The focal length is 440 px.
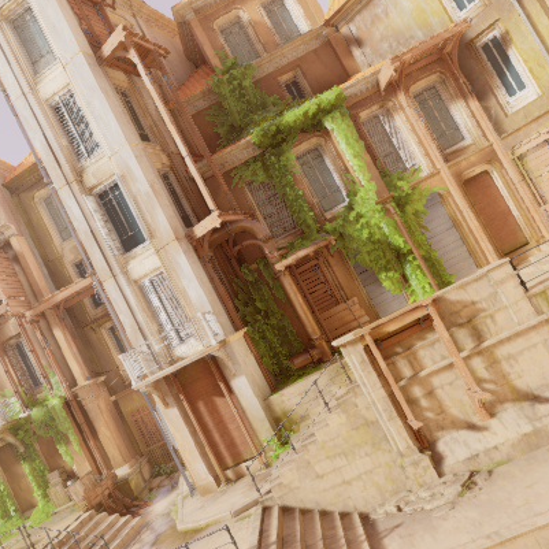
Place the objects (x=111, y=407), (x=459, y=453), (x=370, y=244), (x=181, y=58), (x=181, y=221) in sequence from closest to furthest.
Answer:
(x=459, y=453) < (x=181, y=221) < (x=370, y=244) < (x=111, y=407) < (x=181, y=58)

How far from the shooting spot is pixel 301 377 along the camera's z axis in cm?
1544

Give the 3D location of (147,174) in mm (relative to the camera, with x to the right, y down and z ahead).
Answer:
(-4616, -3535, 15518)

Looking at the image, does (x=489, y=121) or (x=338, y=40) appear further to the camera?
(x=338, y=40)

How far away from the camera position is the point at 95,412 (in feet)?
61.1

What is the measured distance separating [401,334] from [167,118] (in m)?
10.8

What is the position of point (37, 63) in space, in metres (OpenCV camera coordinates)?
(-9.17, -8.08, 16.53)

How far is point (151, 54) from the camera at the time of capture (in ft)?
57.5

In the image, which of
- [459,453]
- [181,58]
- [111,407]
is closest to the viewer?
[459,453]

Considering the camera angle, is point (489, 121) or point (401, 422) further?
point (489, 121)

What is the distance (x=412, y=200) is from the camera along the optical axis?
1804cm

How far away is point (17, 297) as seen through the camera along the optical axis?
1953 cm

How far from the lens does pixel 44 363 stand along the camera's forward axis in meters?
19.2

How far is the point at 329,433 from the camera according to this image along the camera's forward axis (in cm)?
1216

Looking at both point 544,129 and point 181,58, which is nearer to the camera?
point 544,129

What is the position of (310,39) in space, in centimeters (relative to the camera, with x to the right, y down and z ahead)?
(141, -1049, 2103)

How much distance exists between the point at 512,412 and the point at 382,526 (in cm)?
453

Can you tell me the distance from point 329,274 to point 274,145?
556 centimetres

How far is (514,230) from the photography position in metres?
18.6

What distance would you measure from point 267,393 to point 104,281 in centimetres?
712

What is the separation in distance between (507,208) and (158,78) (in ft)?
51.8

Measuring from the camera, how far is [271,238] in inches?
660

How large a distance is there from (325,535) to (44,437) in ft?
46.3
